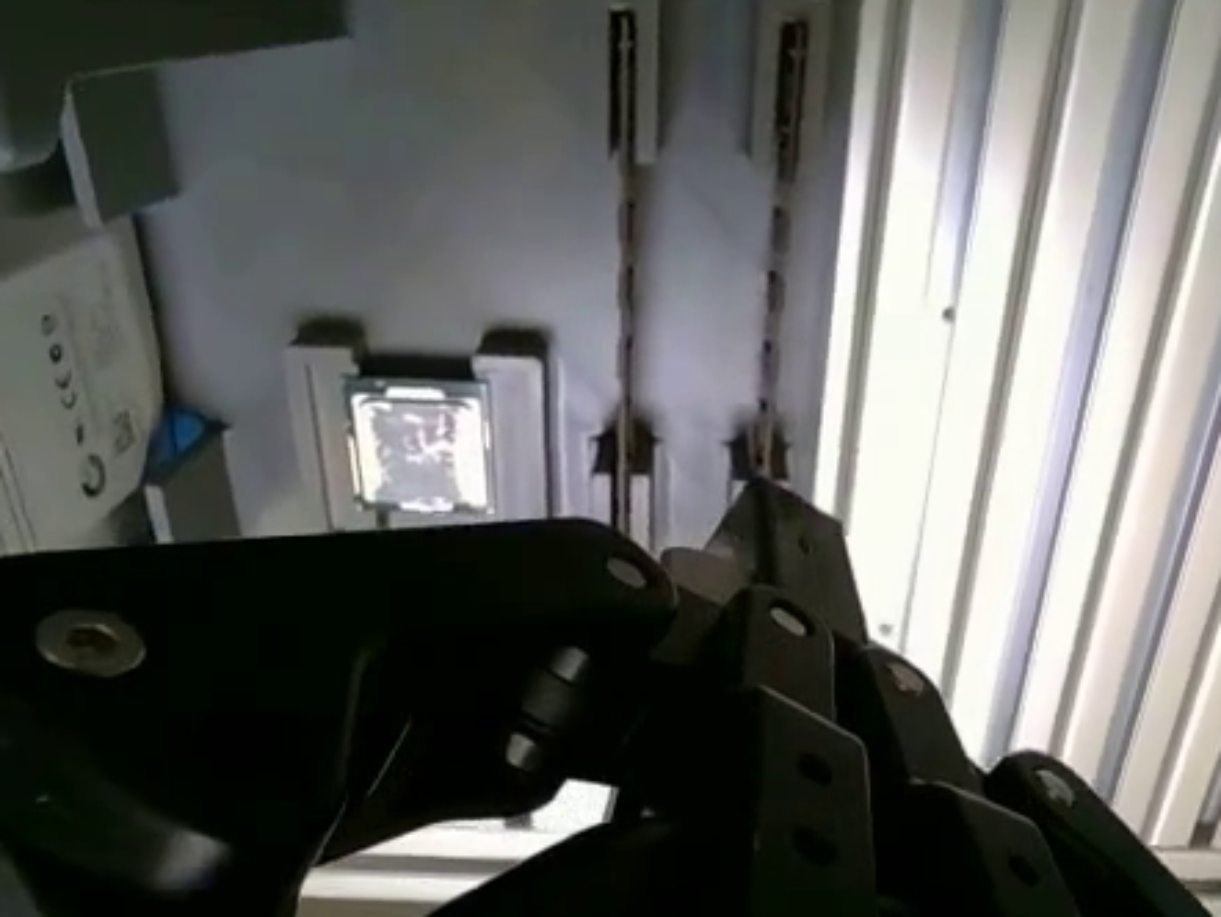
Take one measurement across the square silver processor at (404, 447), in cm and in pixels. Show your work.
Actual size ≈ 3.6 cm
Edges: (352, 447), (490, 447)
Size in the image = 490 - 352 = 138 px
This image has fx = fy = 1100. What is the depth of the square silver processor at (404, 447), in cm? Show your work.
Distance from the camera = focal length × actual size / size in the image = 1100 × 3.6 / 138 = 28.7 cm
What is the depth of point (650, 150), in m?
0.240
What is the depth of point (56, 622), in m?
0.075
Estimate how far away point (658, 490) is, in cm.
30.1
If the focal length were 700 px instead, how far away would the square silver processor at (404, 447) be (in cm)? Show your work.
Distance from the camera = focal length × actual size / size in the image = 700 × 3.6 / 138 = 18.3 cm
